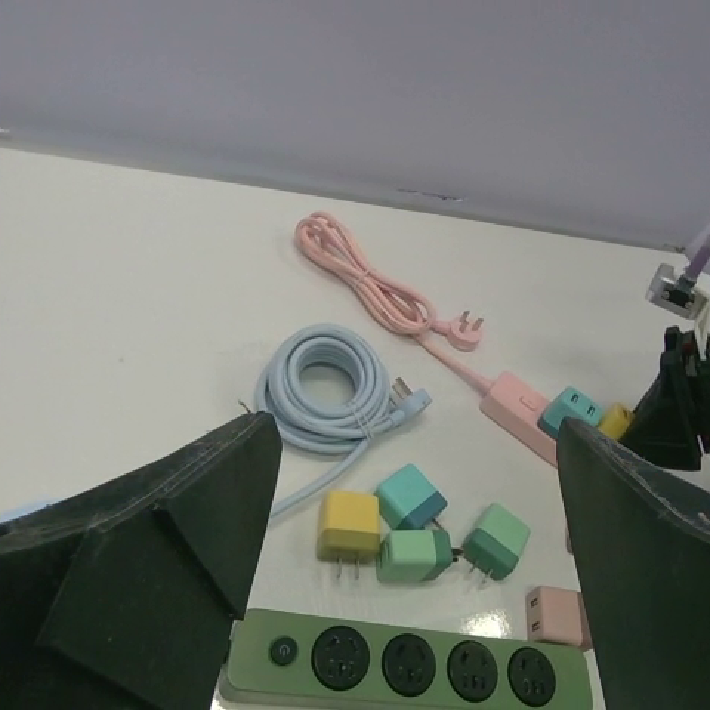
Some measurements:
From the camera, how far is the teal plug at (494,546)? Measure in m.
0.447 m
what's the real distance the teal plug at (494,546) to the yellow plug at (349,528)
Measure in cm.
11.6 cm
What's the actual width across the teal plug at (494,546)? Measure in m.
0.043 m
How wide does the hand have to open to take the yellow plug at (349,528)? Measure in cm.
4.2 cm
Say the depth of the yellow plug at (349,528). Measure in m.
0.408 m
